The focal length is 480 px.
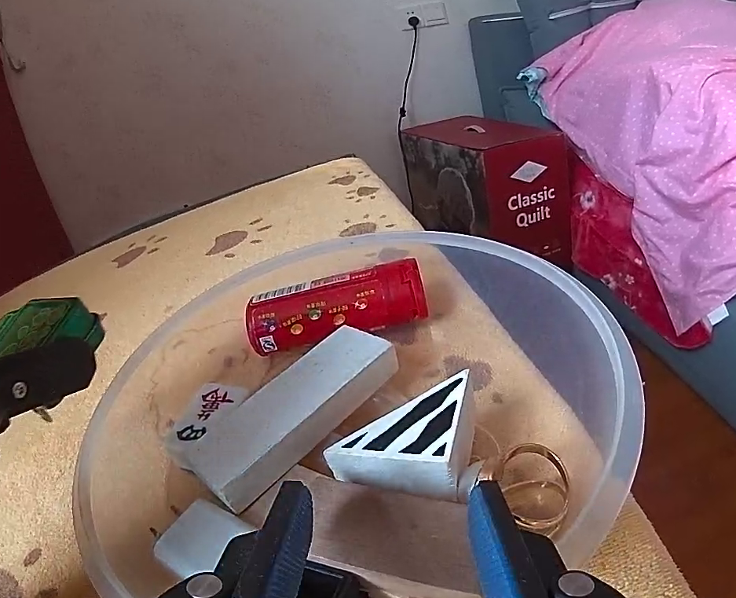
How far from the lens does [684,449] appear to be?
84.8 cm

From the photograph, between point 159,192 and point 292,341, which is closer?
point 292,341

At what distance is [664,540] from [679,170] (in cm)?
74.9

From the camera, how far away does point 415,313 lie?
234 mm

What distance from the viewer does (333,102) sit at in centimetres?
153.2

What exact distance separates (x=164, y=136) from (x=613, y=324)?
1.593 metres

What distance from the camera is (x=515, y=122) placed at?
144.5 cm

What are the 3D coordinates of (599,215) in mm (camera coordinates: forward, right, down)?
(1189, 615, -241)

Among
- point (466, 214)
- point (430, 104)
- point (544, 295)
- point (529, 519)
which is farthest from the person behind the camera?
point (430, 104)

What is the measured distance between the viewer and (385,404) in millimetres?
200

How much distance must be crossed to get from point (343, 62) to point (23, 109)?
1.100 metres

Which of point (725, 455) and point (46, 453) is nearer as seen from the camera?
point (46, 453)

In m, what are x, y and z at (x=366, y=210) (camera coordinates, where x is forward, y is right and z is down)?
(0.398, -0.002, -0.073)

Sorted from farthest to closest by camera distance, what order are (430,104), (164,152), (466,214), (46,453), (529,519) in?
(430,104) > (164,152) > (466,214) > (46,453) > (529,519)

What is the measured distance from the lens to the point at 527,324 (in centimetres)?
21.8

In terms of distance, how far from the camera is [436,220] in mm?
1511

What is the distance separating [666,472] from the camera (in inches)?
32.13

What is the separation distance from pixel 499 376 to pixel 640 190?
98.7cm

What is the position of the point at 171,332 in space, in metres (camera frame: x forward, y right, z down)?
(0.238, -0.102, 0.015)

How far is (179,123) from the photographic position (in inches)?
56.88

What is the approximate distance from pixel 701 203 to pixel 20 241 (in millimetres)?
1680

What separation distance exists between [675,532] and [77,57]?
205.0cm

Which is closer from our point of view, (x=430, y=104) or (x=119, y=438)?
(x=119, y=438)
